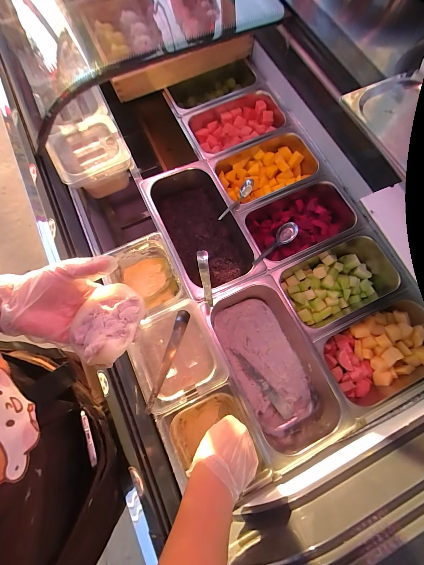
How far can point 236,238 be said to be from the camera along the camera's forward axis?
634mm

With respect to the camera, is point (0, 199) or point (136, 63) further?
point (0, 199)

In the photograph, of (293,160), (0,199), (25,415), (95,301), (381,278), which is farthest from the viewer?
(0,199)

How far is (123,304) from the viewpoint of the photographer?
32.2cm

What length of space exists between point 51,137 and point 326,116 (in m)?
0.747

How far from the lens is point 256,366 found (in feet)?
1.832

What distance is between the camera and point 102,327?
11.73 inches

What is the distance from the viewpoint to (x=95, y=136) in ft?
2.109

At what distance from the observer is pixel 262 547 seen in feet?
1.290

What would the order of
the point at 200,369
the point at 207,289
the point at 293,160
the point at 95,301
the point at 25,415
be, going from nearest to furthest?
the point at 25,415 < the point at 95,301 < the point at 200,369 < the point at 207,289 < the point at 293,160

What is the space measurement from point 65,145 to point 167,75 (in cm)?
35.4

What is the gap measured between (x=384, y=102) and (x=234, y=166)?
34.5 cm

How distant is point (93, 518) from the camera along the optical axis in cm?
34.5

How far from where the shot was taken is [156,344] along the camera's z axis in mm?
497

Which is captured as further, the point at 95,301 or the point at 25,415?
the point at 95,301

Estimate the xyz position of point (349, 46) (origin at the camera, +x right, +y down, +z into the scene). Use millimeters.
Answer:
(365, -624, 659)

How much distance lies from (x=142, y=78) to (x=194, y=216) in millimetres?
395

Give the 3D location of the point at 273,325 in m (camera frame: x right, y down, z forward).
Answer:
(0.144, 0.101, 0.582)

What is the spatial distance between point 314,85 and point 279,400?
0.811 meters

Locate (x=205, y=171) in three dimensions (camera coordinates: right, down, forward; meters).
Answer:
(-0.016, -0.274, 0.613)

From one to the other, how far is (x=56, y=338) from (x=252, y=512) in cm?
40.3

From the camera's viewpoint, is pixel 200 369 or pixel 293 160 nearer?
pixel 200 369

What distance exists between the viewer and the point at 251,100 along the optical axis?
0.727 m
